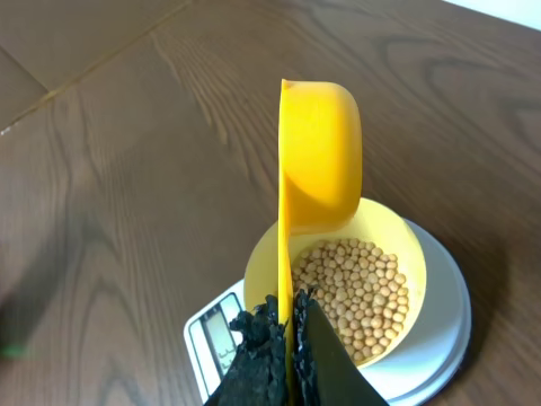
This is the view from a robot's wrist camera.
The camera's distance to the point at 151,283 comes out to 400 millimeters.
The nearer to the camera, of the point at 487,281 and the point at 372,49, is the point at 487,281.
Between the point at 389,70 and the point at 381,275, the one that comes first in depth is the point at 381,275.
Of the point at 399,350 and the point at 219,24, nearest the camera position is the point at 399,350.
